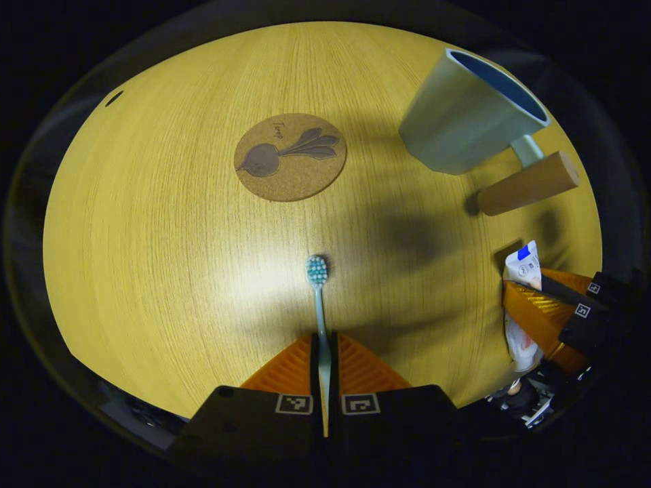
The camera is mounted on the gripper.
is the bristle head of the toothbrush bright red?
no, it's teal and white
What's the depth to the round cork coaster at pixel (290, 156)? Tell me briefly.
I'd say 139 mm.
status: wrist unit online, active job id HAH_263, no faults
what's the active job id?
HAH_263
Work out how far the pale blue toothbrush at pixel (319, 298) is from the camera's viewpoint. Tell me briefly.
Estimated at 133 mm.
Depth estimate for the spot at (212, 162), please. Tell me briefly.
Its depth is about 142 mm.
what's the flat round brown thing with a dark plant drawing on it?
a cork coaster
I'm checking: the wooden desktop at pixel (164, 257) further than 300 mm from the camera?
no
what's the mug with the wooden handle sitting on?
It's sitting on the wooden table.
